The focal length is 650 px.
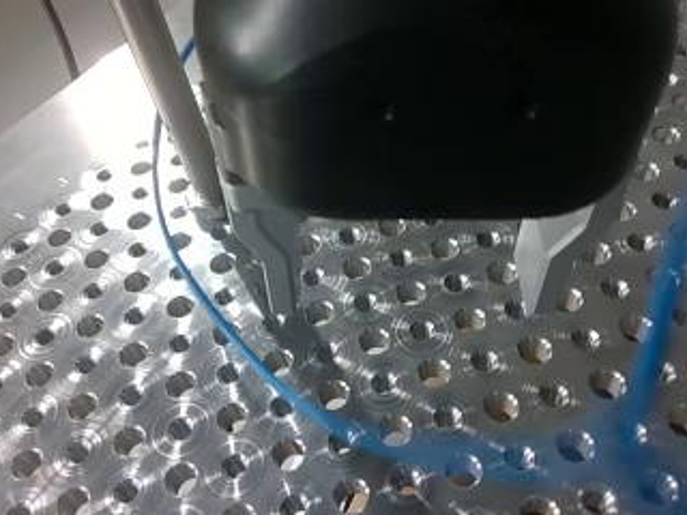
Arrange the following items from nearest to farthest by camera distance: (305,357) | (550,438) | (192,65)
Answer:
(550,438) < (305,357) < (192,65)

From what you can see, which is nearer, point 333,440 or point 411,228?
point 333,440

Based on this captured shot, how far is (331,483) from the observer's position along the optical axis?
6.41 inches

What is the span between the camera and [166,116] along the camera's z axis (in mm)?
197

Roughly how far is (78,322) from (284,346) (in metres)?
0.068

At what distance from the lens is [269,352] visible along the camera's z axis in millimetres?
191

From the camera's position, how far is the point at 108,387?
0.627ft

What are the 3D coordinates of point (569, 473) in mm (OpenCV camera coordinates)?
(55, 52, 156)

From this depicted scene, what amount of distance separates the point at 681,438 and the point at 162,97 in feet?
0.542

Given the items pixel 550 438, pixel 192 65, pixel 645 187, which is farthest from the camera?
pixel 192 65

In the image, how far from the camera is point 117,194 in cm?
24.4

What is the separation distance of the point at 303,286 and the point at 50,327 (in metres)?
0.081

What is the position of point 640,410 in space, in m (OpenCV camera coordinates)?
(0.075, 0.039, 0.163)

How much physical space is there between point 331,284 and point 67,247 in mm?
97

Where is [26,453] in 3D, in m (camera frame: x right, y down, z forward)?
(-0.087, 0.054, 0.181)

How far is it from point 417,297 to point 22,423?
0.120 m

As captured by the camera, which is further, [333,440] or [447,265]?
[447,265]

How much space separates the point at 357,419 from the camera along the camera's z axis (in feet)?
0.567

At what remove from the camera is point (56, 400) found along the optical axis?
7.51 inches

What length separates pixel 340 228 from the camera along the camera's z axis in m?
0.217

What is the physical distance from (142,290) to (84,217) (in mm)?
46

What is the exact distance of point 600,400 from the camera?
6.54 inches

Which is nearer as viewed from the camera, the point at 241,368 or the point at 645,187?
the point at 241,368
